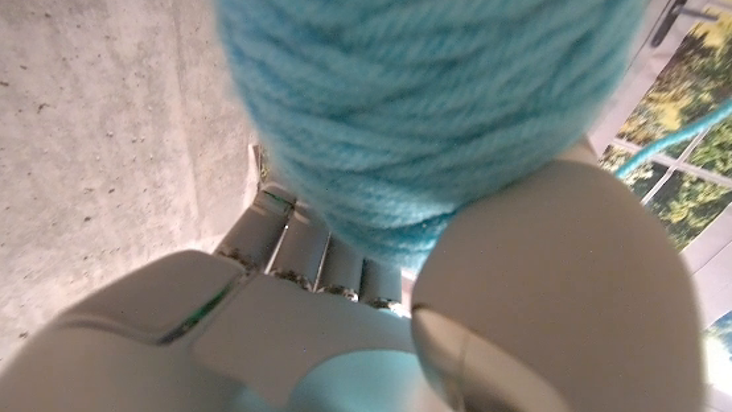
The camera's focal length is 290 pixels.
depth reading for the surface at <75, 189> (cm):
49.1
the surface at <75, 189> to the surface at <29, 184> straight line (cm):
5.8
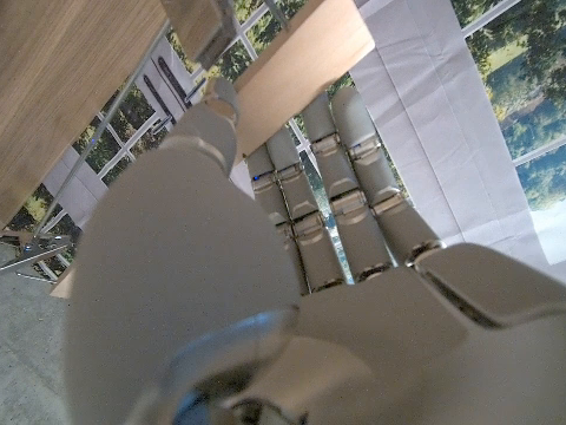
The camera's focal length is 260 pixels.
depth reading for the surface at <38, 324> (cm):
77.8
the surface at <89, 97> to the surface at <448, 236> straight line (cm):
69.9
